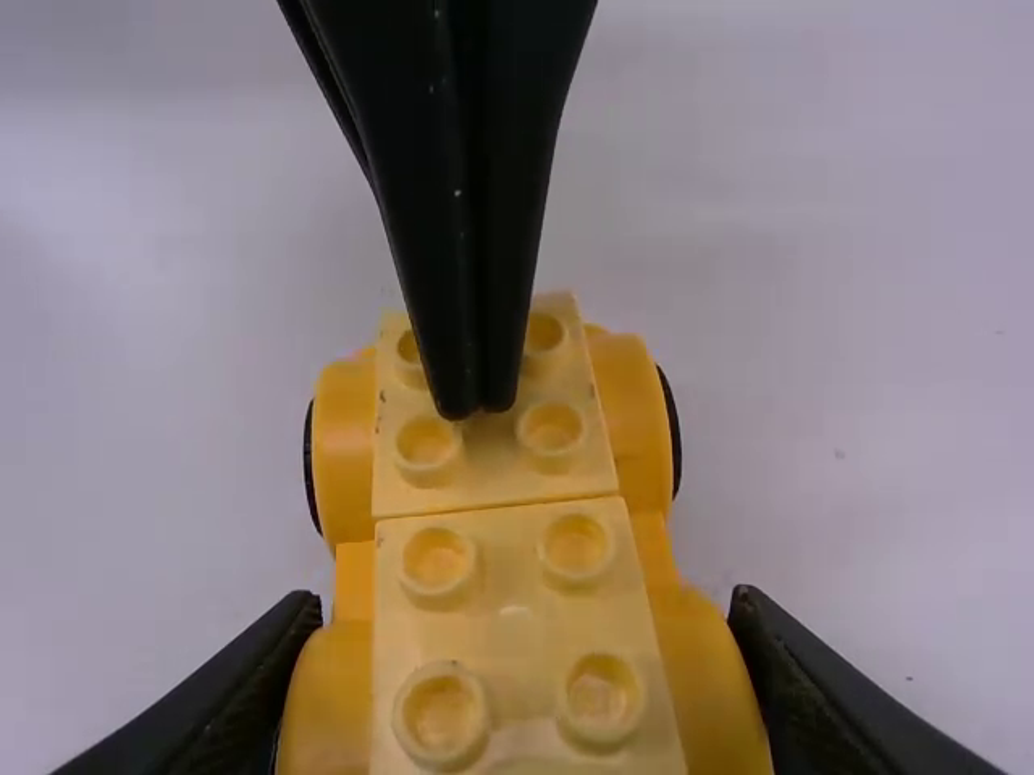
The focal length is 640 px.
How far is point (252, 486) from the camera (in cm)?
12.6
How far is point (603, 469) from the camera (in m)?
0.080
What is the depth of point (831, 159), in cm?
18.6
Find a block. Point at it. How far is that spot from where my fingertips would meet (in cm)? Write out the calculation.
Where the fingertips would meet: pixel (523, 627), depth ≈ 9.5 cm
Block: pixel (519, 657), depth ≈ 6.7 cm
Forward = object depth - fingertip depth = 6.7 - 9.5 = -2.8 cm
Right of the fingertips ≈ -0.1 cm
Down from the fingertips ≈ -0.7 cm
Straight-line distance = √(forward² + right² + down²) = √((-2.8)² + (-0.1)² + (-0.7)²) = 2.9 cm
